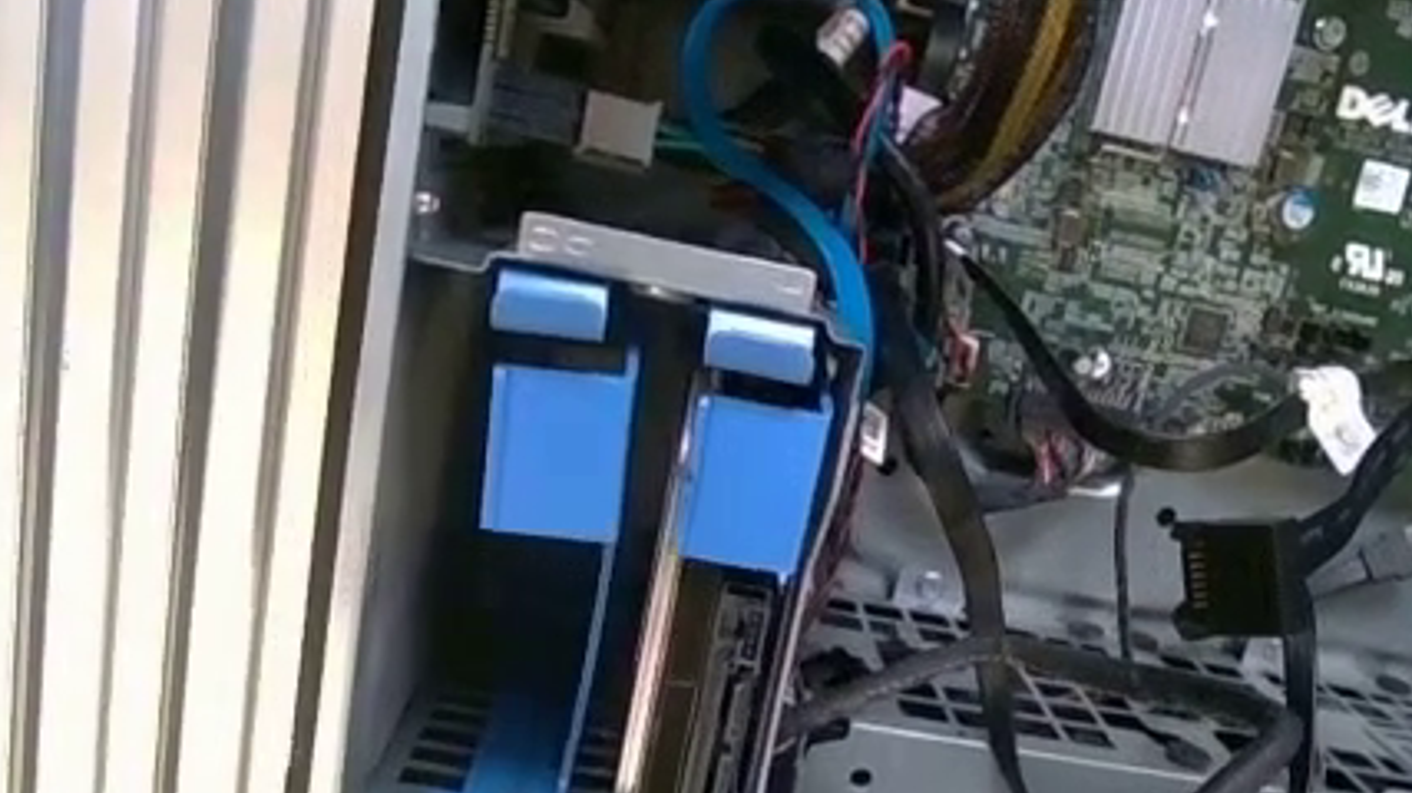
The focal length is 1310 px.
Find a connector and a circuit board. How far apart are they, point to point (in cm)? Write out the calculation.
Connector: at (1248, 586), depth ≈ 15.6 cm
Circuit board: at (1364, 246), depth ≈ 33.6 cm
Difference across the image ≈ 12.2 cm
Depth difference = 33.6 - 15.6 = 18.0 cm
Total distance = √(difference across the image² + depth difference²) = √(12.2² + 18.0²) = 21.7 cm
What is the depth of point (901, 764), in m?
0.282
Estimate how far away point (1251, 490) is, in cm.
36.7
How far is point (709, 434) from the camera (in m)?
0.199
